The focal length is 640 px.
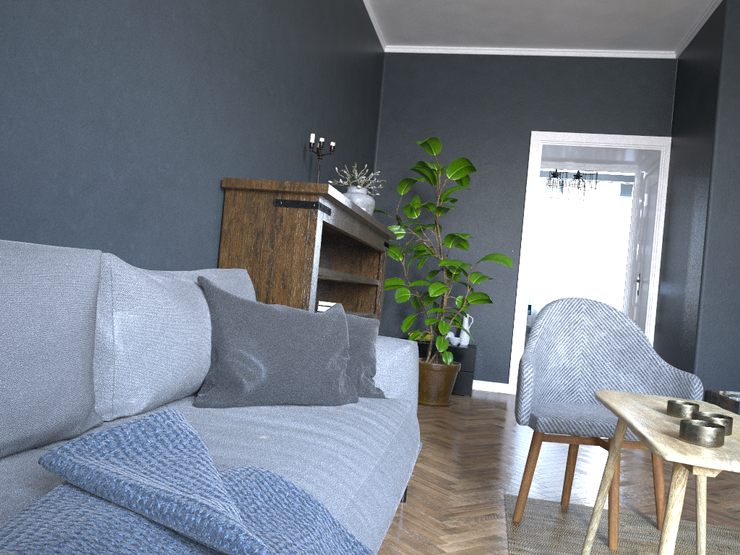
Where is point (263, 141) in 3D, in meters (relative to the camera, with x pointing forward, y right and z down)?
(3.09, -0.51, -0.71)

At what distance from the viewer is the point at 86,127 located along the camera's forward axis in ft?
5.81

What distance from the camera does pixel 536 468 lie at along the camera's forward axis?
3.02 metres

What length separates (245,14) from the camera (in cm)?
275

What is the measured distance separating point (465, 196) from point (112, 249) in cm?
412

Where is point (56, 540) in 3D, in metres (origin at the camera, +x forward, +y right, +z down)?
(0.68, -0.33, 0.27)

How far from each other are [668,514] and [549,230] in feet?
30.0

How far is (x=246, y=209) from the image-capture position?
2.64 metres

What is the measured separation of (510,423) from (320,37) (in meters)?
2.68

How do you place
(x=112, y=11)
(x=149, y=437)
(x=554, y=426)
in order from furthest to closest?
1. (x=554, y=426)
2. (x=112, y=11)
3. (x=149, y=437)

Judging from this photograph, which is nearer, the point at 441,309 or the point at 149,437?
the point at 149,437

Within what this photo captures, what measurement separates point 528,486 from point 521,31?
4159mm

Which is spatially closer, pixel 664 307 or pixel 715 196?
pixel 715 196

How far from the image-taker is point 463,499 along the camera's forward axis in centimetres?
245

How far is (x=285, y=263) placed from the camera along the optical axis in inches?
103

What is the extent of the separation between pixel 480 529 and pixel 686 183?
3.66 m

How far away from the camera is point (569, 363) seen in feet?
8.09

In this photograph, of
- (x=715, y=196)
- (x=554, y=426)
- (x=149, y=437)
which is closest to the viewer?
(x=149, y=437)

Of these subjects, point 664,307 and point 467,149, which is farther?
point 467,149

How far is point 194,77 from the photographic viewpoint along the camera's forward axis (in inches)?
92.8

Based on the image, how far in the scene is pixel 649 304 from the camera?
5.36m

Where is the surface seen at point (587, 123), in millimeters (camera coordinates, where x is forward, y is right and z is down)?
(5493, 1862, -1410)

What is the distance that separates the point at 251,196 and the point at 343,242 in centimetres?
181
